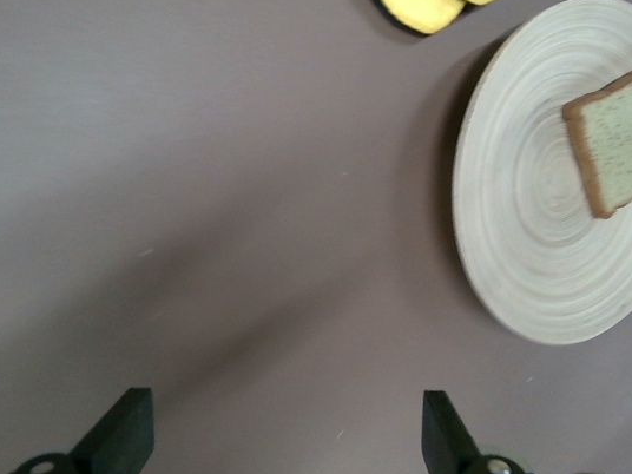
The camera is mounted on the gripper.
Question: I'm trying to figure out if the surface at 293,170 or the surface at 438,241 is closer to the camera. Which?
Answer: surface at 293,170

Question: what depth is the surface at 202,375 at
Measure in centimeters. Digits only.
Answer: 31.9

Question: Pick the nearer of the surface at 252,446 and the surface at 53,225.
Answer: surface at 53,225

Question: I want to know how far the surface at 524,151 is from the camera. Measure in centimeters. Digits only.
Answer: 38.5

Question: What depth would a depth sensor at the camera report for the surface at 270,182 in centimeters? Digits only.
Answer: 31.8

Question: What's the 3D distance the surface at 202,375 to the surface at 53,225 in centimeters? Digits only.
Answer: 13.7

